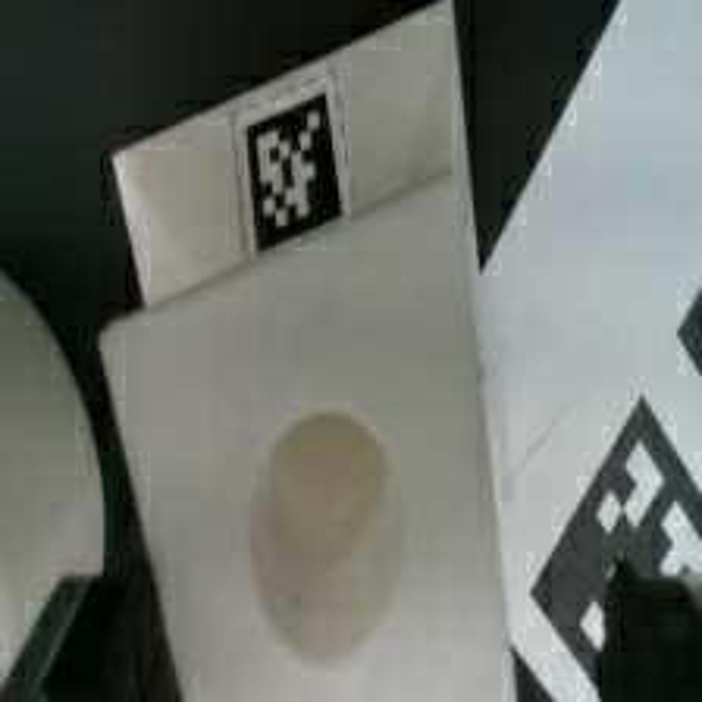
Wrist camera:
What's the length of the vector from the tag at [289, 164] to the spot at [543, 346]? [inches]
The 3D distance between the tag at [289, 164] and the spot at [543, 346] comes to 3.2 inches.
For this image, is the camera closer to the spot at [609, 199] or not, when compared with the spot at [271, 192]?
No.
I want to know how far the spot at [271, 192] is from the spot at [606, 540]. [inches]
The spot at [271, 192] and the spot at [606, 540] are 4.8 inches apart.
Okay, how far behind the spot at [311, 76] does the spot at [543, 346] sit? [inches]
From the camera, the spot at [543, 346] is more distant than the spot at [311, 76] by 1.2 inches.
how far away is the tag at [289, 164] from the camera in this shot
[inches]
The camera depth at the tag at [289, 164] is 4.8 inches.
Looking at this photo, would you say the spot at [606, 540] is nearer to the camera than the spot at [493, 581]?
No.
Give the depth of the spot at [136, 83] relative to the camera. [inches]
The camera depth at the spot at [136, 83] is 5.2 inches.
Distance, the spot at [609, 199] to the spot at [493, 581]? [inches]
The straight-line distance between the spot at [609, 199] and the spot at [493, 581] is 3.5 inches.
